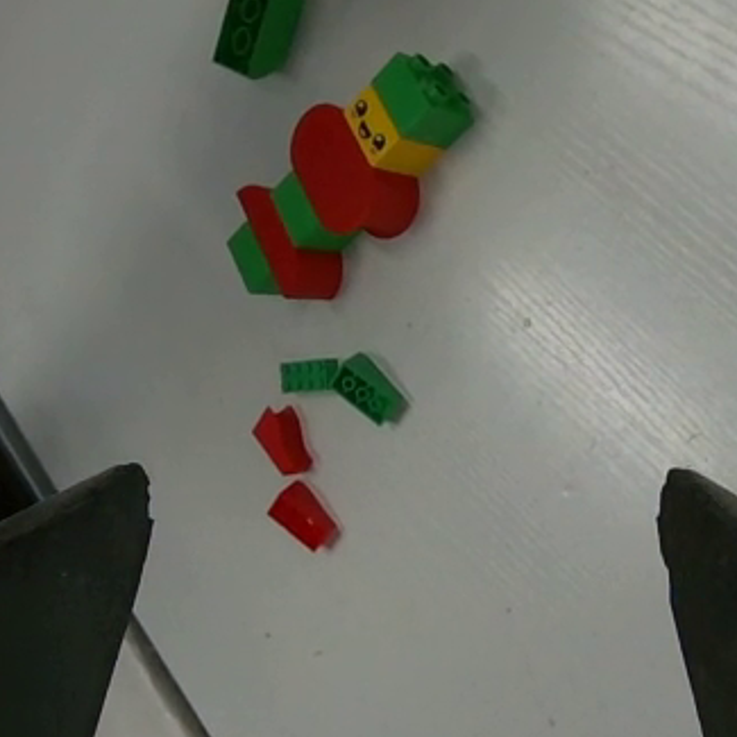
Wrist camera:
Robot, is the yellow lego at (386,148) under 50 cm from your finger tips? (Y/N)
Y
